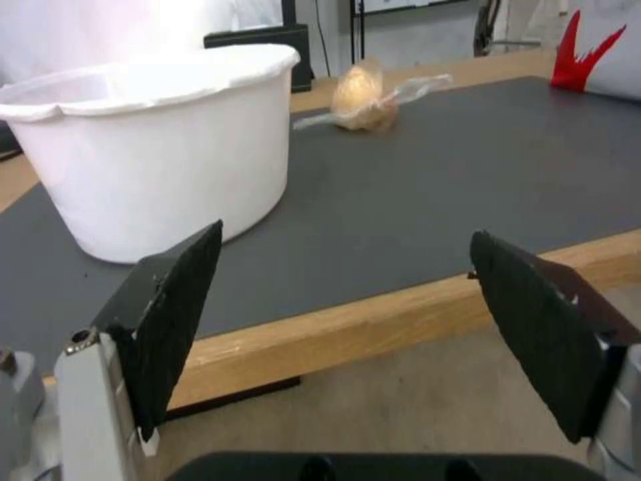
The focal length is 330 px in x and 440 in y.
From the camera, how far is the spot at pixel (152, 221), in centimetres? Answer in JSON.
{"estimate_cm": 21.9}

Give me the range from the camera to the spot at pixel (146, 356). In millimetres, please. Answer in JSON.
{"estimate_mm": 80}

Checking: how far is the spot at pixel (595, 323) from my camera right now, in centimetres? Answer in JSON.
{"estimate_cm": 7.5}

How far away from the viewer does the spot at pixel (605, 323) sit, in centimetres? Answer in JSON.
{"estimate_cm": 7.5}

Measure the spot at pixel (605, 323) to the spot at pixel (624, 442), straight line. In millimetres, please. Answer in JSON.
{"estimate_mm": 19}

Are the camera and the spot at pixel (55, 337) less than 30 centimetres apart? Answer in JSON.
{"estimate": true}

